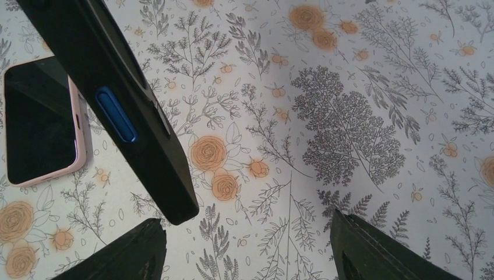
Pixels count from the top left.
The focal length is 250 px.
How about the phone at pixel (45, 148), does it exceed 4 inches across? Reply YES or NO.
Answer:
NO
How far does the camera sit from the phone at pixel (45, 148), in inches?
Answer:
10.2 inches
